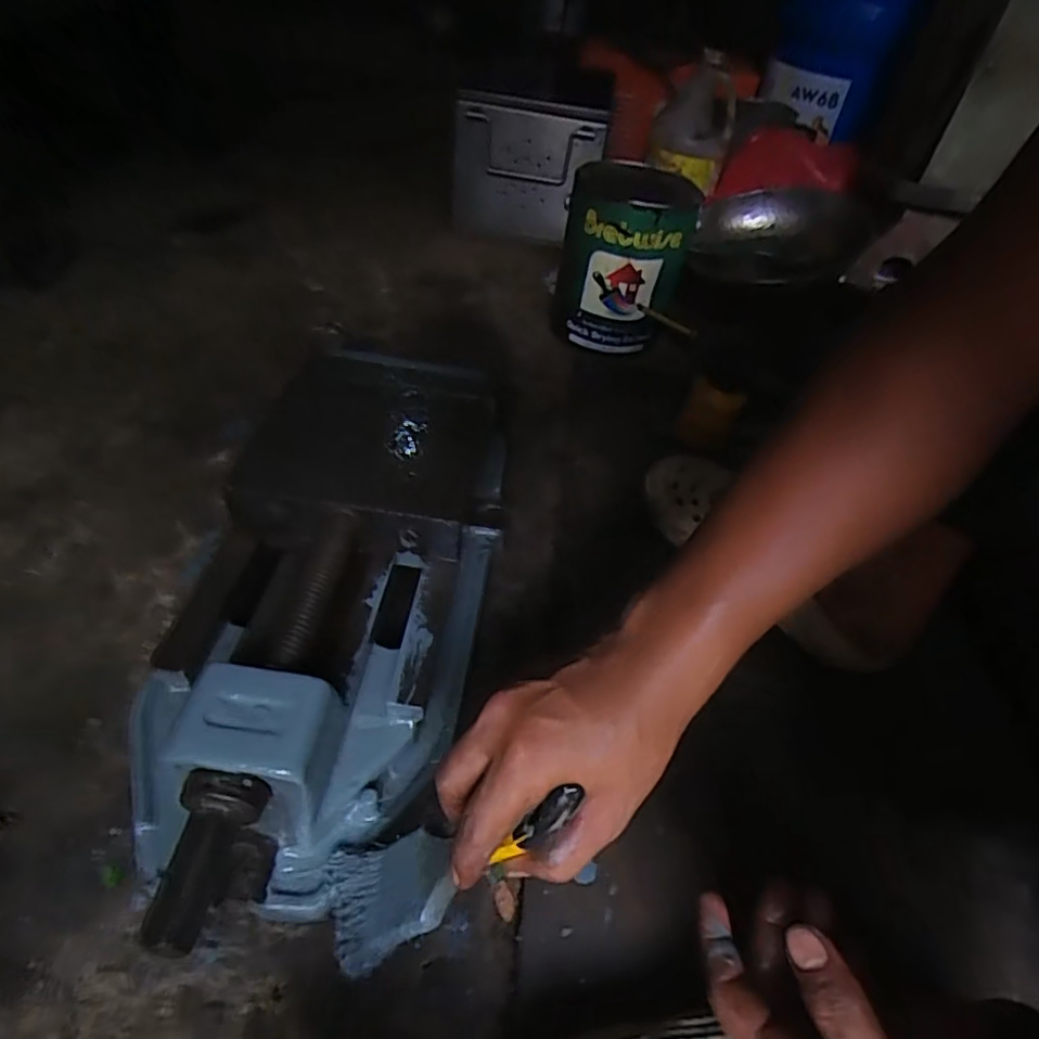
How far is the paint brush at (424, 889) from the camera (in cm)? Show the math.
Edges: (334, 952), (580, 787)
True size across the line of sight ≈ 14.4 cm
Size in pixels = √((580 − 334)² + (952 − 787)²) = 296 px
Focal length ≈ 620 px
Distance from the camera = focal length × true size ÷ size in pixels = 620 × 14.4 ÷ 296 = 30.2 cm
